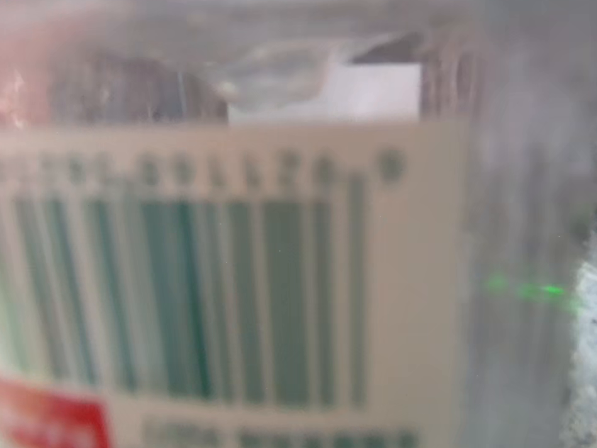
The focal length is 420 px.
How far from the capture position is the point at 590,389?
93 mm

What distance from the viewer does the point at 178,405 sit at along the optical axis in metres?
0.043

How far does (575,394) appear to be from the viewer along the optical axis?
3.69 inches

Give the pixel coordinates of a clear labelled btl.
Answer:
(193,289)

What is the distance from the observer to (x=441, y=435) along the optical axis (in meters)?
0.063
